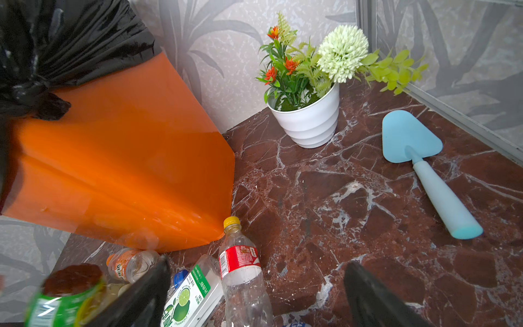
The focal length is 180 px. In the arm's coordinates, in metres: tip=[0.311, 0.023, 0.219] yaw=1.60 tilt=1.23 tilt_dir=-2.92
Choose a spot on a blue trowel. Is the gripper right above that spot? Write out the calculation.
Blue trowel: pixel (419, 158)
Spot straight below the gripper: (329, 309)
Gap right in the image: about 0.175 m
Gap up in the image: about 0.160 m
Image right, in the arm's axes = (cos(yaw), sin(yaw)) = (cos(1.60), sin(1.60)) = (-0.029, 1.000)
Image up, in the arm's axes = (-sin(yaw), cos(yaw)) = (-1.000, -0.029)
Move = gap right * image right + gap up * image up = 0.175 * (-0.029, 1.000) + 0.160 * (-1.000, -0.029) = (-0.165, 0.170) m
Target = tip + move = (0.311, 0.023) + (-0.165, 0.170) = (0.146, 0.193) m
Length of the move = sqrt((-0.165)^2 + 0.170^2) = 0.237 m
Lined up (within 0.02 m)? 0.237 >= 0.02, so no
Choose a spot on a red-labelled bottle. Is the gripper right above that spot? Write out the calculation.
Red-labelled bottle: pixel (240, 257)
Spot straight below the gripper: (329, 309)
Gap right in the image: about -0.100 m
Gap up in the image: about 0.057 m
Image right, in the arm's axes = (cos(yaw), sin(yaw)) = (cos(1.60), sin(1.60)) = (-0.029, 1.000)
Image up, in the arm's axes = (-sin(yaw), cos(yaw)) = (-1.000, -0.029)
Move = gap right * image right + gap up * image up = -0.100 * (-0.029, 1.000) + 0.057 * (-1.000, -0.029) = (-0.054, -0.102) m
Target = tip + move = (0.311, 0.023) + (-0.054, -0.102) = (0.257, -0.079) m
Length of the move = sqrt((-0.054)^2 + (-0.102)^2) = 0.115 m
Lined up (within 0.02 m)? 0.115 >= 0.02, so no
